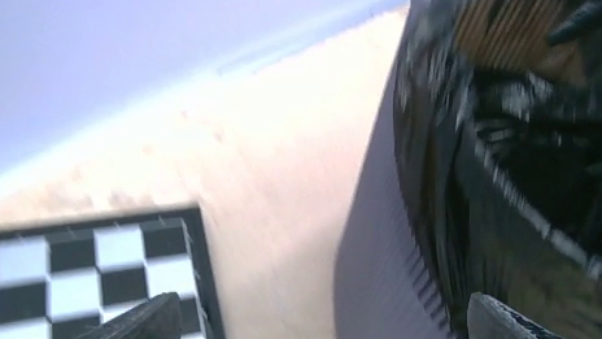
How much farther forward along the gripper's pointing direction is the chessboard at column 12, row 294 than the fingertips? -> 13.1 centimetres.
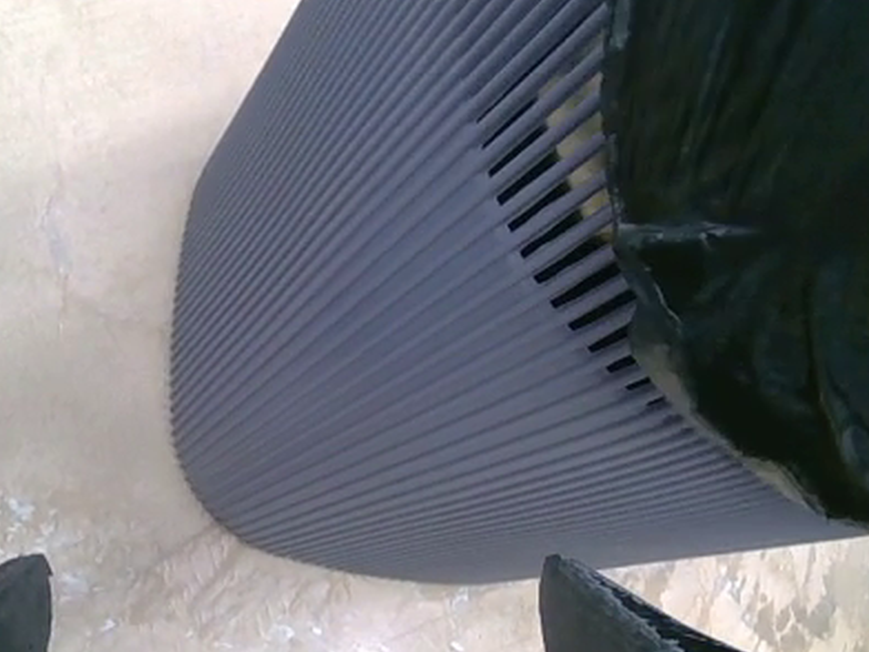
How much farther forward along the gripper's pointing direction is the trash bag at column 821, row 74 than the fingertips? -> 4.2 centimetres.
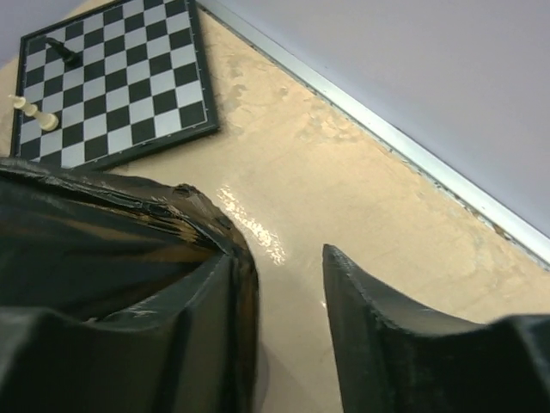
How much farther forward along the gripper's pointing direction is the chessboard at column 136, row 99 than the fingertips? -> 34.2 centimetres.
